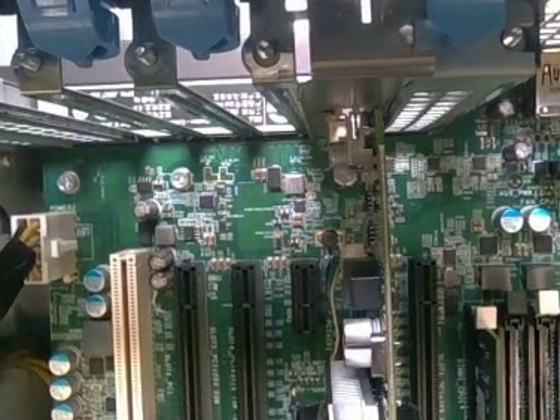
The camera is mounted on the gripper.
<question>depth check: the blue latches at column 195, row 5 beyond the motherboard at column 270, row 198? True or false?</question>
<answer>false</answer>
<question>For this image, determine the depth of the spot at column 361, row 185. In centimetres, please.</question>
<answer>20.7 cm</answer>
<question>Work out how far the spot at column 82, row 310 is from the camera's viewpoint. In centimetres, please.</question>
<answer>21.8 cm</answer>
